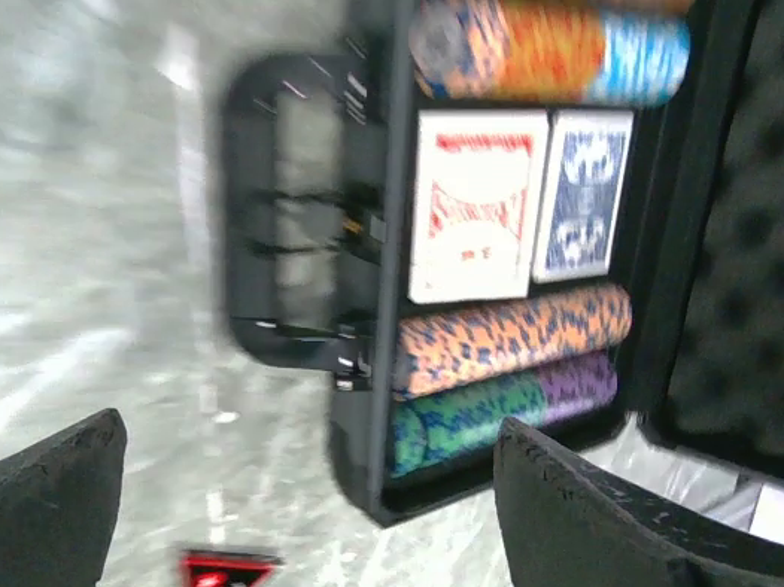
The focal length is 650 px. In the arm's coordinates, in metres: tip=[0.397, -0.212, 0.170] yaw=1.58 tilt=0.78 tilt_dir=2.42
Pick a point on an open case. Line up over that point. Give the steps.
Open case: at (373, 361)
Where the gripper would land: (119, 285)
Offset right in the image: about 0.100 m
Offset up in the image: about -0.039 m
Image right, in the arm's axes = (cos(yaw), sin(yaw)) = (cos(1.58), sin(1.58)) = (-0.009, 1.000)
Image up, in the arm's axes = (-sin(yaw), cos(yaw)) = (-1.000, -0.009)
Move = offset right * image right + offset up * image up = 0.100 * (-0.009, 1.000) + (-0.039) * (-1.000, -0.009) = (0.038, 0.100) m
New position = tip + move = (0.397, -0.212) + (0.038, 0.100) = (0.435, -0.112) m
Length of the move = sqrt(0.038^2 + 0.100^2) = 0.107 m
Lined up before the move (within 0.02 m)? 0.107 >= 0.02, so no
